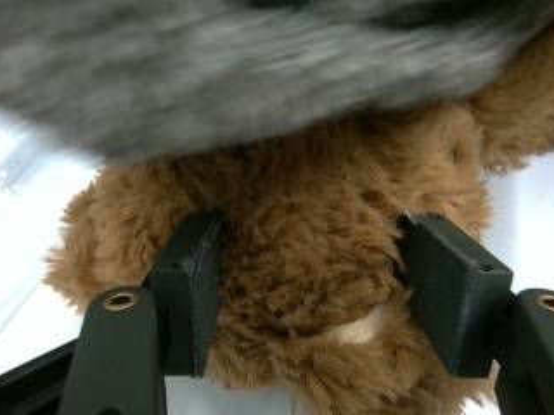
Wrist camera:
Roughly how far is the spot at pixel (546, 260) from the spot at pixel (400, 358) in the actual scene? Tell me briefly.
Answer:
About 14.1 cm apart.
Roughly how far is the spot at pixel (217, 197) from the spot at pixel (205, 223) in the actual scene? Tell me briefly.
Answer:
About 1.0 cm apart.
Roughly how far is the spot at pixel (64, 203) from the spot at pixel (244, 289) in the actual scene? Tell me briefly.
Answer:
About 17.5 cm apart.
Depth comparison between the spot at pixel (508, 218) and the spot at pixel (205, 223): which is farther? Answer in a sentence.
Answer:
The spot at pixel (508, 218) sits farther back.
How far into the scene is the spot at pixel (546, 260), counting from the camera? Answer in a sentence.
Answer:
Its depth is about 18.1 cm.
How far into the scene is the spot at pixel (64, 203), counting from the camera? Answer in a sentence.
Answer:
I'd estimate 21.8 cm.
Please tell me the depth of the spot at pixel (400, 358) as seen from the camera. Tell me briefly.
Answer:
Depth: 8.5 cm.
